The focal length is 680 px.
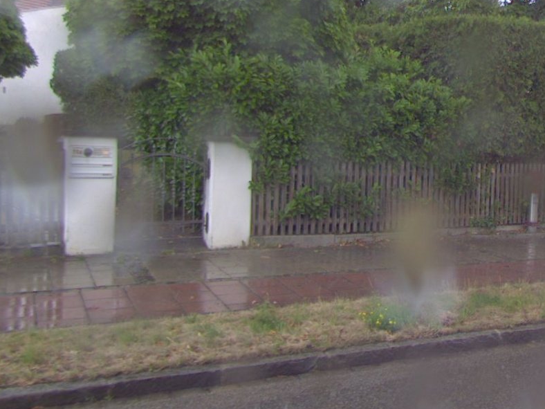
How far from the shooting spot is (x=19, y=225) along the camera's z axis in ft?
26.5

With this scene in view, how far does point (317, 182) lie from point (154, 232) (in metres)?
2.12

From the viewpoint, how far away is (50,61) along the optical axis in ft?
80.0

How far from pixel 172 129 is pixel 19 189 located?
6.30 ft

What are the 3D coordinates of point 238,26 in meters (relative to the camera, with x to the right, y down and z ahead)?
(-0.39, -2.11, 8.61)

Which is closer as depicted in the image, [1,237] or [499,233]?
[1,237]

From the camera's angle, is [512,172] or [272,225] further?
[512,172]

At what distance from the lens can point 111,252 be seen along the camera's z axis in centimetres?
815

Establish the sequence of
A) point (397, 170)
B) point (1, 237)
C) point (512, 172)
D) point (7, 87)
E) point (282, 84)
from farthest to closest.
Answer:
point (7, 87)
point (512, 172)
point (397, 170)
point (282, 84)
point (1, 237)

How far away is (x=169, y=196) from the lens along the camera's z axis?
9.87 meters

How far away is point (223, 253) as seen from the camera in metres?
8.76

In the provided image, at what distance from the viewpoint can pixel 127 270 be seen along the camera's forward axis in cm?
790

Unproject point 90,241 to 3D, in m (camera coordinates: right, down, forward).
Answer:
(-1.95, 0.38, 8.29)

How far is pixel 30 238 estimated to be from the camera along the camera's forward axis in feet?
26.5

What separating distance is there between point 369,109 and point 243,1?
2.20m

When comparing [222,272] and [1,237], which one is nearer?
[1,237]

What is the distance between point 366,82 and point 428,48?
1773mm

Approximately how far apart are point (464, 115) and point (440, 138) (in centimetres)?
58

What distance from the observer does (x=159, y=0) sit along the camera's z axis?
8451 millimetres

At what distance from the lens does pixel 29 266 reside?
805cm

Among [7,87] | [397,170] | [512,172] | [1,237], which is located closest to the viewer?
[1,237]

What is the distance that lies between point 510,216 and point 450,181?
1.51m

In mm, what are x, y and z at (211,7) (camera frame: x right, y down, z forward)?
(-715, -2279, 8454)
